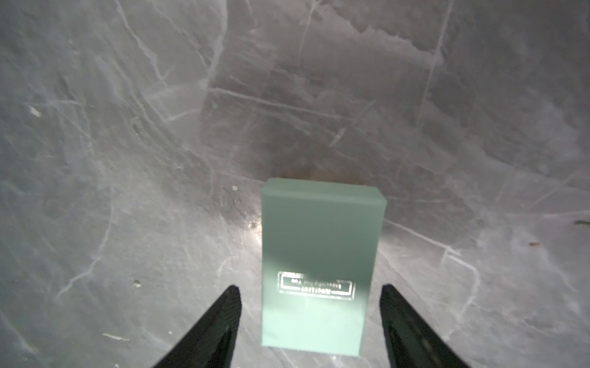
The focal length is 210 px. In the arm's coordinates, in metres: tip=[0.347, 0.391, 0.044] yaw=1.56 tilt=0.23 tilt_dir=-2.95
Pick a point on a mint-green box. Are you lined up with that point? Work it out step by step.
Mint-green box: at (319, 242)
Going straight down, the gripper lands at: (304, 298)
Gap right in the image ~ 0.006 m
Gap up in the image ~ 0.026 m
Image right, in the arm's axes = (cos(yaw), sin(yaw)) = (cos(1.56), sin(1.56)) = (0.011, 1.000)
Image up, in the arm's axes = (-sin(yaw), cos(yaw)) = (-1.000, 0.011)
Move = gap right * image right + gap up * image up = 0.006 * (0.011, 1.000) + 0.026 * (-1.000, 0.011) = (-0.026, 0.006) m
Goal = tip + move = (0.347, 0.391) + (-0.026, 0.006) = (0.321, 0.397) m
Length of the move = sqrt((-0.026)**2 + 0.006**2) = 0.027 m
Lined up (within 0.02 m)? 0.027 >= 0.02, so no
